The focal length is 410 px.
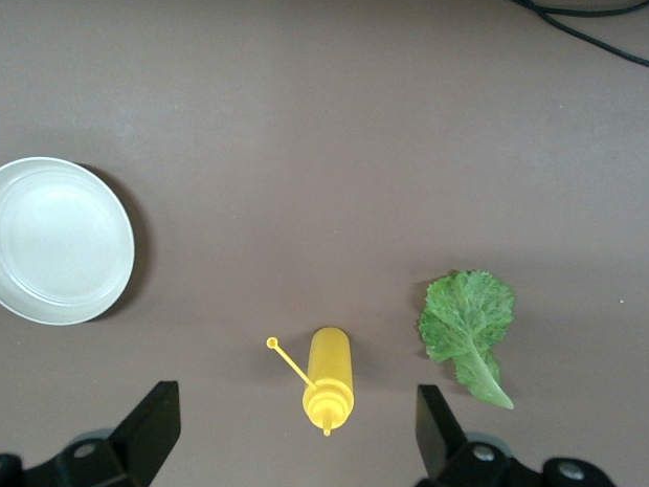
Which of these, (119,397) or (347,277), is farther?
(119,397)

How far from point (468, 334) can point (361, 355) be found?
0.434 feet

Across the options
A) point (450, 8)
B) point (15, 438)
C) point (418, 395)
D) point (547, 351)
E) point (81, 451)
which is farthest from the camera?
point (15, 438)

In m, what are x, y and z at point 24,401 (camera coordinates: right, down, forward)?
(-0.395, 0.208, 0.531)

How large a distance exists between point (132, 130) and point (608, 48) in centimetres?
54.7

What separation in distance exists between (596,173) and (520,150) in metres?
0.094

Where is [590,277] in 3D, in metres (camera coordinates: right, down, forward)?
(0.325, 0.041, 0.486)

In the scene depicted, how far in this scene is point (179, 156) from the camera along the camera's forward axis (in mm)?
477

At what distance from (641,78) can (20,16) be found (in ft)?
2.303

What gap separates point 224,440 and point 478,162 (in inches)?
18.77

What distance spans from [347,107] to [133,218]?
0.287 metres

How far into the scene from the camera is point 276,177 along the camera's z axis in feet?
1.567

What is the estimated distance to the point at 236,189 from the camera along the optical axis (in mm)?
481

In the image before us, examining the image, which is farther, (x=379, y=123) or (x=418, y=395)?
(x=379, y=123)

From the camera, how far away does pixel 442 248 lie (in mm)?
486

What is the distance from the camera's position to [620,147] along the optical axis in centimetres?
46.2

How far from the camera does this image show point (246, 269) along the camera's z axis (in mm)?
496

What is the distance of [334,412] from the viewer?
0.356m

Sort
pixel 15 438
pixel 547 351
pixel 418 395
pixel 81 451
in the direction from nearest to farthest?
pixel 81 451 → pixel 418 395 → pixel 547 351 → pixel 15 438

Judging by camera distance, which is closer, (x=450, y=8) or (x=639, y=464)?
(x=450, y=8)

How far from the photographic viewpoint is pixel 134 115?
47.1 cm

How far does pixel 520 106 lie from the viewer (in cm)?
45.8

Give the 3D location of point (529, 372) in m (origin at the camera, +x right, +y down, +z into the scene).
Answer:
(0.260, 0.164, 0.507)
